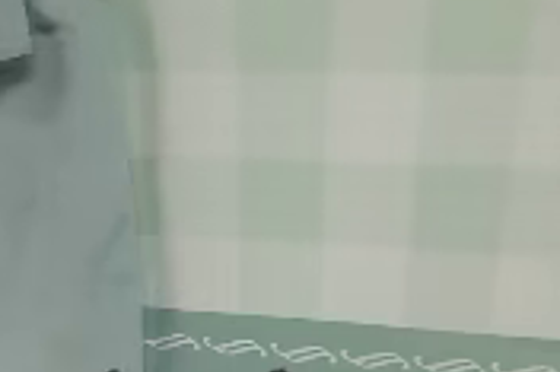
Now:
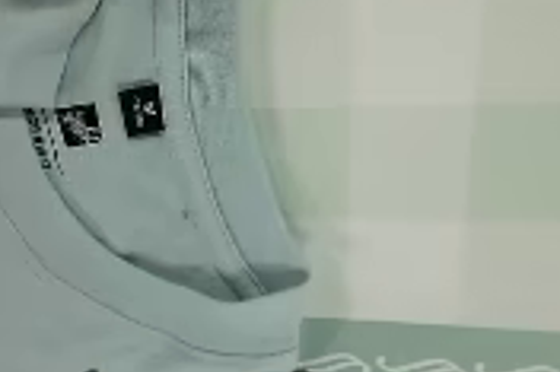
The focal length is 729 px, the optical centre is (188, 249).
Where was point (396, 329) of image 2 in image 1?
[355, 324]
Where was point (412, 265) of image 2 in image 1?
[368, 275]
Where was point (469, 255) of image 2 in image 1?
[410, 269]
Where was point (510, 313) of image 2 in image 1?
[440, 313]
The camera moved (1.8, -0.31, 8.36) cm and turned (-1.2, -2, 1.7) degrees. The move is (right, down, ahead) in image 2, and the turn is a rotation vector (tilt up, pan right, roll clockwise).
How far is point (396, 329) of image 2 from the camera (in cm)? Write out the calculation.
Match in image 1: (355, 324)
Lens distortion: small
With the camera's turn undone = (355, 324) rotated by (1.2, 2, -1.7) degrees = (384, 304)
Shift in y = 304 − 329 = -25 px
Pixels from centre = 304 − 249 = 55 px
Depth = (focal length × move down − pixels from centre × move ahead) ÷ shift = (729 × (-0.31) − 55 × 8.36) ÷ (-25) = (-225.99 − 459.8) ÷ (-25) = -685.79 ÷ (-25) = 27.4 cm
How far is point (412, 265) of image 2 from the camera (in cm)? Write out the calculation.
Match in image 1: (368, 275)
Lens distortion: small
With the camera's turn undone = (368, 275) rotated by (1.2, 2, -1.7) degrees = (396, 254)
Shift in x = 396 − 412 = -16 px
Pixels from centre = 396 − 188 = 208 px
Depth = (focal length × move right − pixels from centre × move ahead) ÷ shift = (729 × 1.8 − 208 × 8.36) ÷ (-16) = (1312.2 − 1738.88) ÷ (-16) = -426.68 ÷ (-16) = 26.7 cm
